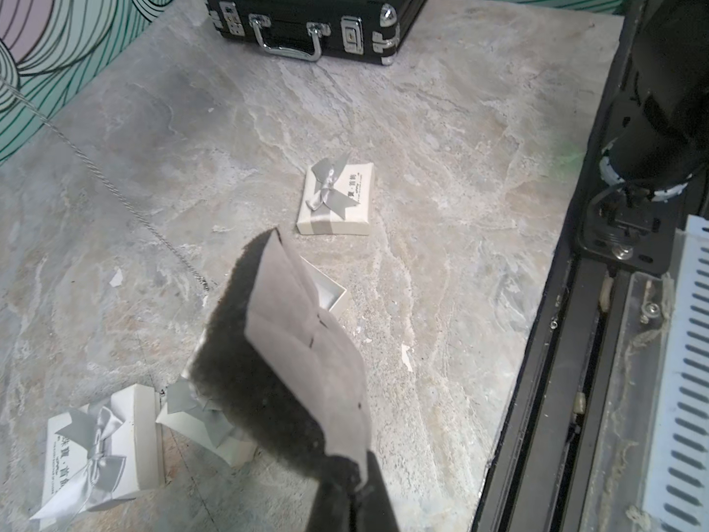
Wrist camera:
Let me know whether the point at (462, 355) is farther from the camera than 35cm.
No
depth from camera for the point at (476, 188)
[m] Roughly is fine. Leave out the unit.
0.35
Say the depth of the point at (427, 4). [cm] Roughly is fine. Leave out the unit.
49
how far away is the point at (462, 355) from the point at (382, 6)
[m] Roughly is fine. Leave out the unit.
0.38
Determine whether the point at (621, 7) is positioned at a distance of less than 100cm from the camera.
Yes
